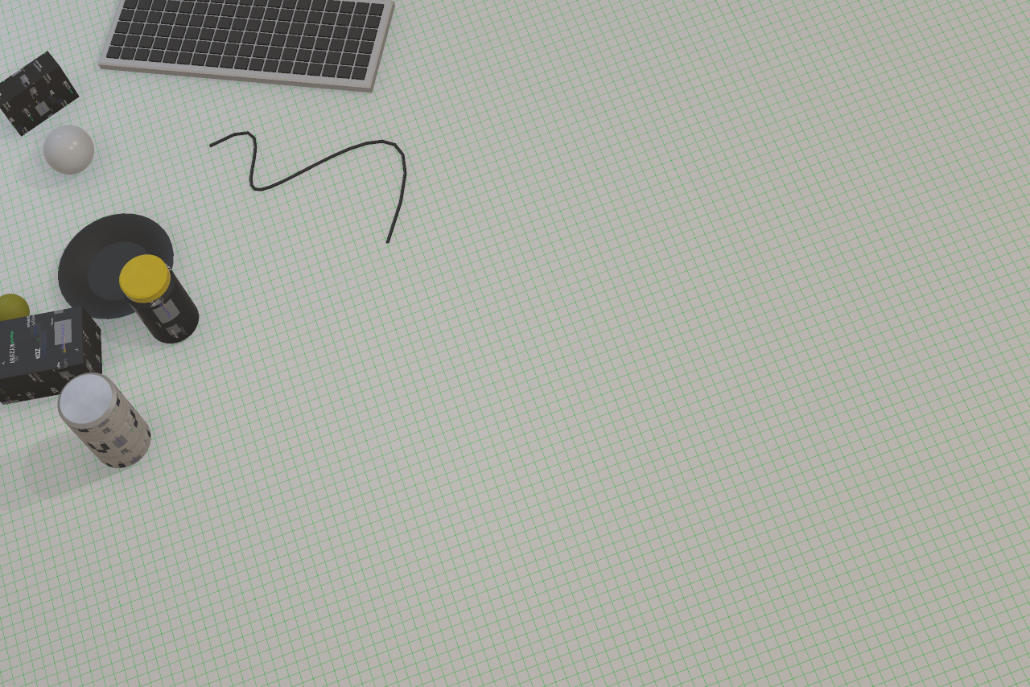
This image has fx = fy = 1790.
From the lens, the plate at (105, 261) is about 212 cm away.
Between the plate at (105, 261) and the keyboard at (253, 40), the distance is 34 cm.
The camera sees pixel (868, 395) at a depth of 192 cm.
The scene depth at the keyboard at (253, 40) is 222 cm.
Pixel (296, 81) and the ball at (68, 150) sit about 29 cm from each other.
